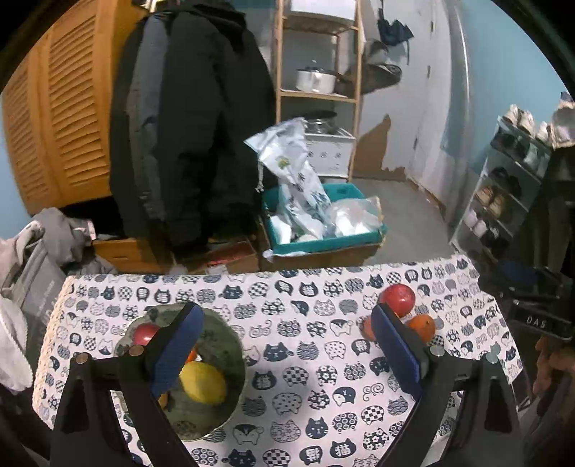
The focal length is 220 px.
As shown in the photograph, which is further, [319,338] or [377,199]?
[377,199]

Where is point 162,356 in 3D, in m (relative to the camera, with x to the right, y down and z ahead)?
(-0.048, 0.044, 0.067)

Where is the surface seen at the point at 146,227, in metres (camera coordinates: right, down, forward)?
(-0.432, -0.045, 0.584)

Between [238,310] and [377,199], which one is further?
[377,199]

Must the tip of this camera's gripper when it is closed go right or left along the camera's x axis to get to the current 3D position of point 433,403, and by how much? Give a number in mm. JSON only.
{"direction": "right", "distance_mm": 46}

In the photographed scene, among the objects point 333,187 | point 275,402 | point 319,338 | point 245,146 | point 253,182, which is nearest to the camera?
point 275,402

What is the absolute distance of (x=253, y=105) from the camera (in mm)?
535

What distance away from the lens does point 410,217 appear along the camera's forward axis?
4.395ft

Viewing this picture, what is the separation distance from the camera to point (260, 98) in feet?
1.905

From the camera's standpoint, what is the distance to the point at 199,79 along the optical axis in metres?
0.396

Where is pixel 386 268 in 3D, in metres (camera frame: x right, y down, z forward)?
(0.231, 0.060, 0.467)

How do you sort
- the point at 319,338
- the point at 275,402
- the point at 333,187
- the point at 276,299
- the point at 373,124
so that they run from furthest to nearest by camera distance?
the point at 373,124, the point at 333,187, the point at 276,299, the point at 319,338, the point at 275,402

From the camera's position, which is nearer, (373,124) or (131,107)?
(131,107)

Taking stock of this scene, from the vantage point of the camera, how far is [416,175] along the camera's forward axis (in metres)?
1.658

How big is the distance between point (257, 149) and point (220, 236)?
1.600ft

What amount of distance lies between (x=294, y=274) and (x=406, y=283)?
0.265 metres

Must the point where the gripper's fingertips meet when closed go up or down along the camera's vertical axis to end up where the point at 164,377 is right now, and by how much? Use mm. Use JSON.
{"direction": "down", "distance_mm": 18}

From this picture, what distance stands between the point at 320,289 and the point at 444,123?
1758 millimetres

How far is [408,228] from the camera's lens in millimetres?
1246

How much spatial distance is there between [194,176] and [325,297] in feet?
1.393

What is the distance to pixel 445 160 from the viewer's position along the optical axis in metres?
1.333

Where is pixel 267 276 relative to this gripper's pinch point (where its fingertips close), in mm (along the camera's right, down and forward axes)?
(-37, 33, 304)

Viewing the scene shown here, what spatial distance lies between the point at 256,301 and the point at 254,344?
8.5 cm

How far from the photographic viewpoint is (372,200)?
575 millimetres

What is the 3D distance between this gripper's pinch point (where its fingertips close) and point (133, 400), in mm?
101

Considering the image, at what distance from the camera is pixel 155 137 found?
42.9 cm

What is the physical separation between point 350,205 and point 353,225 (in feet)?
0.201
